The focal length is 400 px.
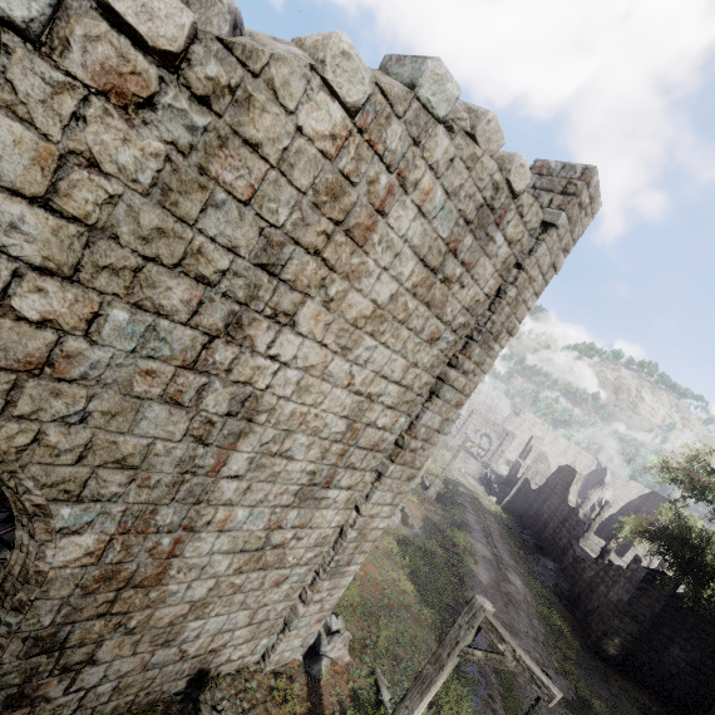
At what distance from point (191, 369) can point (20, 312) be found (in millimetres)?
1653

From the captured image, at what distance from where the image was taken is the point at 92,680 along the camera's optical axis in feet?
19.0

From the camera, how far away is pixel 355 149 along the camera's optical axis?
471cm

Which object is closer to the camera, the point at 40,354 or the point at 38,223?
the point at 38,223

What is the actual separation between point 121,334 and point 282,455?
3.21 metres

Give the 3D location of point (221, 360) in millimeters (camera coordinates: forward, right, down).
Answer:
(4857, -1653, 42)

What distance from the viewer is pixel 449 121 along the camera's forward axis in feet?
17.8

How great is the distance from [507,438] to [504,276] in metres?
53.2

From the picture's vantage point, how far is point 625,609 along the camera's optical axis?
18657mm

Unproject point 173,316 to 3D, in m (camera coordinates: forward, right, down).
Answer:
(4.22, -1.93, -0.43)

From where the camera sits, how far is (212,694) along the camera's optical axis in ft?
24.6

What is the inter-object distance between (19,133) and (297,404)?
4204 millimetres

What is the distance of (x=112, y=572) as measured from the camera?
5.18 meters

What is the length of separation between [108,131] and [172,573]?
5764 mm

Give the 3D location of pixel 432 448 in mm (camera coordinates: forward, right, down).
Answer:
(9111, 1701, 2082)

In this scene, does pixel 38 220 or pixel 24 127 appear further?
pixel 38 220

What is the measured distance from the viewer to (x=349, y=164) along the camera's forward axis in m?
4.75

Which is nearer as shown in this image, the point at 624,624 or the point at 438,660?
the point at 438,660

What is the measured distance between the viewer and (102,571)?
5.07 meters

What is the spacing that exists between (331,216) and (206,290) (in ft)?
5.74

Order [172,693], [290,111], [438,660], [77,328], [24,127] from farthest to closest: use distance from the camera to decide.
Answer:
[172,693] > [438,660] > [290,111] > [77,328] > [24,127]

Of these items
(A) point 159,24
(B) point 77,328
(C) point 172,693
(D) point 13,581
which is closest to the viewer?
(A) point 159,24

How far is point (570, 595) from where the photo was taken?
23246mm
